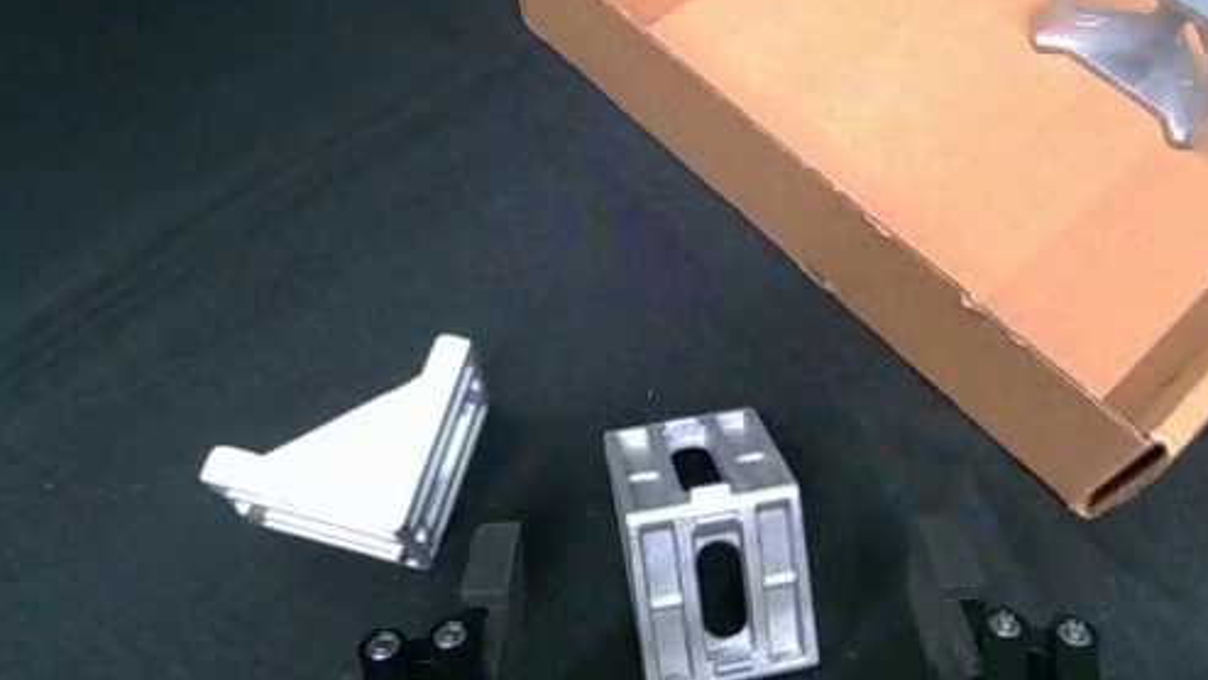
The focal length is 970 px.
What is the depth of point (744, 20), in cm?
28.7
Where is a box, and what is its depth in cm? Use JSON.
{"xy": [793, 177], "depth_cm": 22.0}
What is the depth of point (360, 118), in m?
0.266
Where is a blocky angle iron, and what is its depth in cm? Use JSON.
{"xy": [712, 554], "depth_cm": 18.8}
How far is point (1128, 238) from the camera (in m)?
0.247
